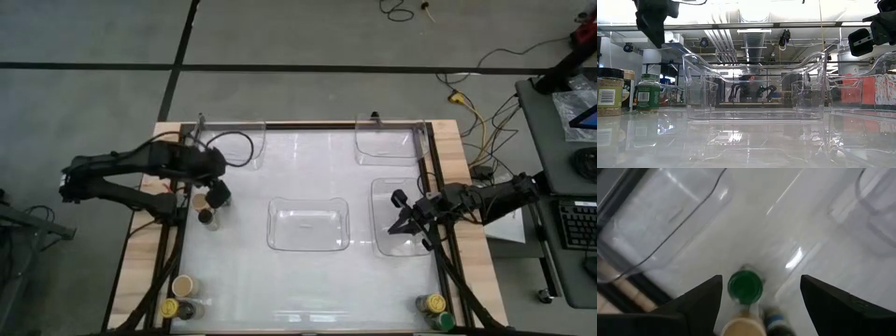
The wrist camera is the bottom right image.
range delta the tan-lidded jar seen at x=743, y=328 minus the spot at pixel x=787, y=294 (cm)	-10.6
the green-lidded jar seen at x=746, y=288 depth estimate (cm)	19.3
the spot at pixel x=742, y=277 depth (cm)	19.4
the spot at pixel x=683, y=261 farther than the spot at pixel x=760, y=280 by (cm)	11.5
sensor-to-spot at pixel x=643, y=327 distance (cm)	3.8
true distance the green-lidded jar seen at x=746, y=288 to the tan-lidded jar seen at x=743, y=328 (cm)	5.0
